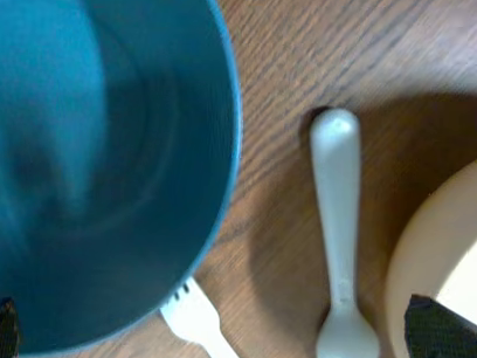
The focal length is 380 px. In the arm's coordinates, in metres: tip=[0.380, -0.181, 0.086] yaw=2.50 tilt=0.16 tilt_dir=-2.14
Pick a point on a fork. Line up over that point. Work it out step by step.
Fork: pixel (188, 310)
Where the gripper would land: (203, 261)
Gap right in the picture ≈ -0.008 m
Gap up in the picture ≈ -0.056 m
Picture right, in the arm's axes = (cos(yaw), sin(yaw)) = (cos(2.50), sin(2.50)) = (-0.801, 0.598)
Picture up, in the arm's axes = (-sin(yaw), cos(yaw)) = (-0.598, -0.801)
Move = gap right × picture right + gap up × picture up = -0.008 × (-0.801, 0.598) + (-0.056) × (-0.598, -0.801) = (0.040, 0.040) m
Target = tip + move = (0.380, -0.181) + (0.040, 0.040) = (0.420, -0.141) m
Length of the move = √(0.040² + 0.040²) = 0.057 m
Already lined up (within 0.02 m)? 0.057 ≥ 0.02, so no
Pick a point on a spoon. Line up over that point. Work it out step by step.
Spoon: pixel (347, 341)
Where the gripper would land: (203, 261)
Gap right in the picture ≈ 0.077 m
Gap up in the picture ≈ -0.078 m
Picture right, in the arm's axes = (cos(yaw), sin(yaw)) = (cos(2.50), sin(2.50)) = (-0.801, 0.598)
Picture up, in the arm's axes = (-sin(yaw), cos(yaw)) = (-0.598, -0.801)
Move = gap right × picture right + gap up × picture up = 0.077 × (-0.801, 0.598) + (-0.078) × (-0.598, -0.801) = (-0.015, 0.109) m
Target = tip + move = (0.380, -0.181) + (-0.015, 0.109) = (0.365, -0.072) m
Length of the move = √((-0.015)² + 0.109²) = 0.110 m
Already lined up (within 0.02 m)? 0.110 ≥ 0.02, so no
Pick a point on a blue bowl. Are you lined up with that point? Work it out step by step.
Blue bowl: pixel (35, 88)
Where the gripper would land: (203, 261)
Gap right in the picture ≈ -0.079 m
Gap up in the picture ≈ 0.054 m
Picture right, in the arm's axes = (cos(yaw), sin(yaw)) = (cos(2.50), sin(2.50)) = (-0.801, 0.598)
Picture up, in the arm's axes = (-sin(yaw), cos(yaw)) = (-0.598, -0.801)
Move = gap right × picture right + gap up × picture up = -0.079 × (-0.801, 0.598) + 0.054 × (-0.598, -0.801) = (0.031, -0.090) m
Target = tip + move = (0.380, -0.181) + (0.031, -0.090) = (0.411, -0.271) m
Length of the move = √(0.031² + (-0.090)²) = 0.095 m
Lined up (within 0.02 m)? 0.095 ≥ 0.02, so no
